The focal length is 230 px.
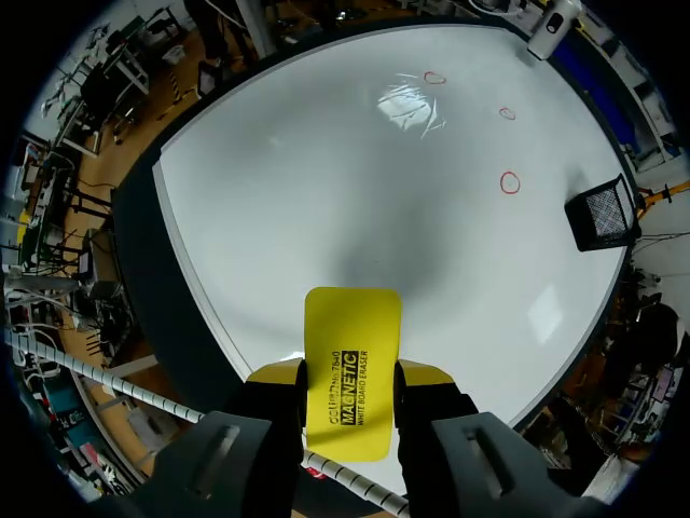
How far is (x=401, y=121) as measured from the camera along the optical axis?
0.679ft

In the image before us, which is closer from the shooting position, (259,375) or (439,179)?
(259,375)

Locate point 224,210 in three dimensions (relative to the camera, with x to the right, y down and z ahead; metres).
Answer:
(-0.129, -0.055, 0.204)

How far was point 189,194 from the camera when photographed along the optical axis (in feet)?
0.680

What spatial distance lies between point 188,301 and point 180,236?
7.3 cm

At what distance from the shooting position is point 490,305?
0.192 meters

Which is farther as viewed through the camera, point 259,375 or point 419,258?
point 419,258

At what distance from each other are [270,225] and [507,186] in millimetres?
256

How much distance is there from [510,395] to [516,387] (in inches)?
0.46

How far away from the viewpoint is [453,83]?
0.692 feet

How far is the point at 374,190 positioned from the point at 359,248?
0.056 m

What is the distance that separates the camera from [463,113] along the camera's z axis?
207 mm

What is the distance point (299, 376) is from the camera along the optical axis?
0.289 feet

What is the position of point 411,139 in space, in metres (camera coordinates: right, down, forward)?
(0.063, -0.129, 0.205)

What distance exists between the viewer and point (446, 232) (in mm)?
198

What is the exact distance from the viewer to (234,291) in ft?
0.651

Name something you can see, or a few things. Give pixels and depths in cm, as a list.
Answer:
- eraser [353,368]: 9.9 cm
